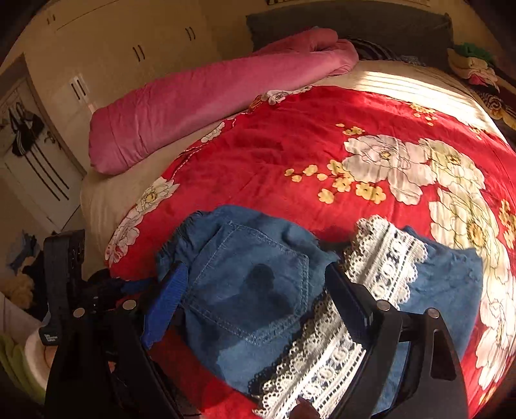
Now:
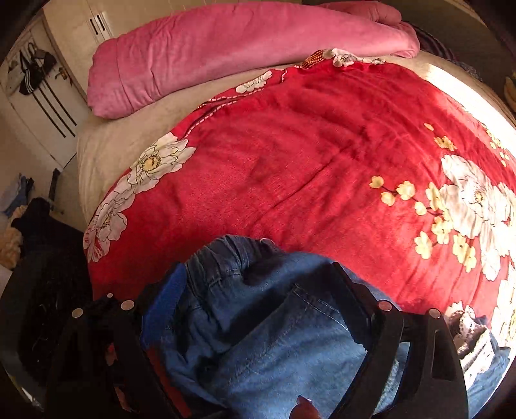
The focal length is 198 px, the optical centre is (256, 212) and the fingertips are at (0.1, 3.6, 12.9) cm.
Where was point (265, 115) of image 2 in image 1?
[220, 153]
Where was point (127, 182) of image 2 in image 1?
[136, 211]
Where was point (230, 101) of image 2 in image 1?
[198, 149]
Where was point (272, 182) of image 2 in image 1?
[225, 189]
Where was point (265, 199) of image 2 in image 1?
[222, 199]
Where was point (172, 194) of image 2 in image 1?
[168, 209]
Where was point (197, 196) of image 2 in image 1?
[183, 207]
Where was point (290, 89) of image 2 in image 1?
[235, 132]
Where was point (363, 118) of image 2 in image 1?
[281, 136]
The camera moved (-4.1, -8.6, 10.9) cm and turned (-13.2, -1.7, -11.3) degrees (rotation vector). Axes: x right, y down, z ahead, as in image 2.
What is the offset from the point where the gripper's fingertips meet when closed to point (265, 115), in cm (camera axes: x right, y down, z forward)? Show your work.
Same point in image 1: (220, 153)
Lens distortion: too large to triangulate
Estimated depth ≈ 23.8 cm
Right of the camera ≈ 1.3 cm
Down from the camera ≈ -12.7 cm
From the fingertips = (right, down, depth) − fingertips = (1.3, -12.7, 23.8) − (0.1, 3.6, 12.9) = (1.2, -16.3, 10.9) cm
If I closed now, would that point be between the fingertips? no
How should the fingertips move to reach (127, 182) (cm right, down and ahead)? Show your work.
Same point in image 1: (136, 211)
Lens distortion: noticeable, but triangulation still works here
Corrected for the turn = (136, 211) rotated by (13.2, 1.7, 11.3) degrees = (146, 141)
Disparity in y = 141 − 182 = -41 px
Pixels from centre = 141 − 212 = -71 px
Depth = (focal length × move down − pixels from centre × move ahead) / disparity = (198 × (-8.6) − (-71) × 10.9) / (-41) = (-1702.8 − (-773.9)) / (-41) = -928.9 / (-41) = 22.7 cm
Right of the camera ≈ -17.5 cm
Down from the camera ≈ -3.9 cm
From the fingertips = (right, down, depth) − fingertips = (-17.5, -3.9, 22.7) − (0.1, 3.6, 12.9) = (-17.6, -7.5, 9.8) cm
If I closed now, would that point be between the fingertips? no
